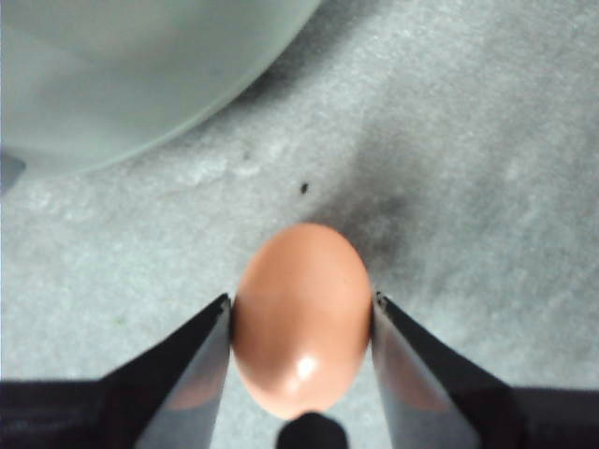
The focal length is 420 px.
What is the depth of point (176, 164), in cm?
15.6
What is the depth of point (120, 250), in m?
0.163
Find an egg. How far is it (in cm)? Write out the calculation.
Pixel: (302, 306)
Opposite edges: (232, 321), (370, 321)
Size in pixels = 370 - 232 = 138 px
Real size: about 3.9 cm
Depth = focal length * real size / size in pixels = 420 * 3.9 / 138 = 11.9 cm
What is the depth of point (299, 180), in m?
0.149
